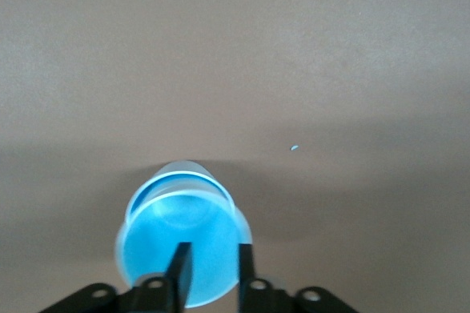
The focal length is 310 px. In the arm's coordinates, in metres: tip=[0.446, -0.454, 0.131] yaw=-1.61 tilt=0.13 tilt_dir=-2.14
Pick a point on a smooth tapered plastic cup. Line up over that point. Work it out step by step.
Smooth tapered plastic cup: pixel (182, 204)
Spot straight below the gripper: (211, 237)
Gap right in the picture: about -0.023 m
Gap up in the picture: about 0.004 m
Picture right, in the arm's axes = (cos(yaw), sin(yaw)) = (cos(-1.61), sin(-1.61)) = (-0.039, -0.999)
Picture up, in the arm's axes = (-sin(yaw), cos(yaw)) = (0.999, -0.039)
Move = gap right * picture right + gap up * picture up = -0.023 * (-0.039, -0.999) + 0.004 * (0.999, -0.039) = (0.005, 0.023) m
Goal = tip + move = (0.446, -0.454) + (0.005, 0.023) = (0.451, -0.431) m
Length of the move = sqrt(0.005^2 + 0.023^2) = 0.024 m
Lined up before moving (within 0.02 m)? 0.024 >= 0.02, so no
